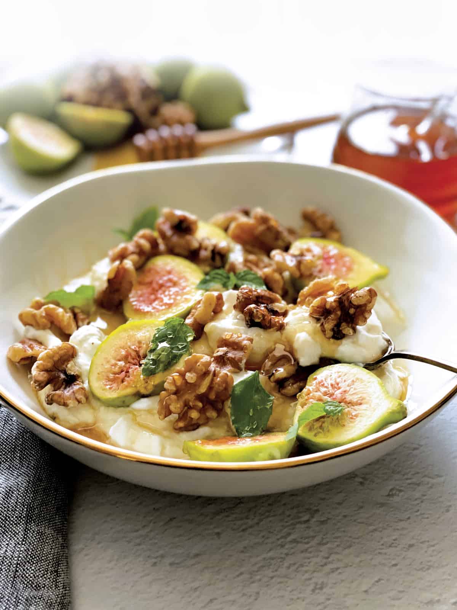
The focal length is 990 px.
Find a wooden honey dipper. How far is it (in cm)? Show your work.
Location: (209, 140)
Edge pixels: (136, 147), (339, 117)
Size in the image = √((339 − 136)² + (147 − 117)²) = 205 px
Actual size ≈ 13.8 cm
Depth = focal length × actual size / size in the image = 990 × 13.8 / 205 = 66.6 cm
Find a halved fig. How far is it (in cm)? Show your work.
Location: (241, 448)
Edge pixels: (184, 451), (292, 445)
Size in the image = √((292 − 184)² + (451 − 445)²) = 108 px
Actual size ≈ 4.3 cm
Depth = focal length × actual size / size in the image = 990 × 4.3 / 108 = 39.4 cm
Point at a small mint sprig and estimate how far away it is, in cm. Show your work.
Location: (230, 280)
Edge pixels: (198, 282), (262, 279)
Size in the image = √((262 − 198)² + (282 − 279)²) = 64 px
Actual size ≈ 3.1 cm
Depth = focal length × actual size / size in the image = 990 × 3.1 / 64 = 48.0 cm
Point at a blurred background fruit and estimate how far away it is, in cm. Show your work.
Location: (213, 96)
Edge pixels: (188, 72), (234, 116)
Size in the image = √((234 − 188)² + (116 − 72)²) = 64 px
Actual size ≈ 4.7 cm
Depth = focal length × actual size / size in the image = 990 × 4.7 / 64 = 72.7 cm
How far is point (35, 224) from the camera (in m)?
0.514
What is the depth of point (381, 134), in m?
0.600
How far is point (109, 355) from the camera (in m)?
0.440
